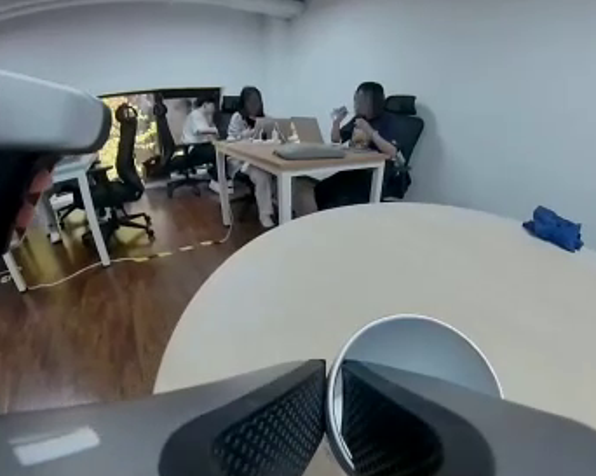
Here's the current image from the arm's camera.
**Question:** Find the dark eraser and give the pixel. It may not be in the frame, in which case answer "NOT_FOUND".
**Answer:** NOT_FOUND

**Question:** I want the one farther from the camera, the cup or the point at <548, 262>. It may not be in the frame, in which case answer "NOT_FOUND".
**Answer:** point at <548, 262>

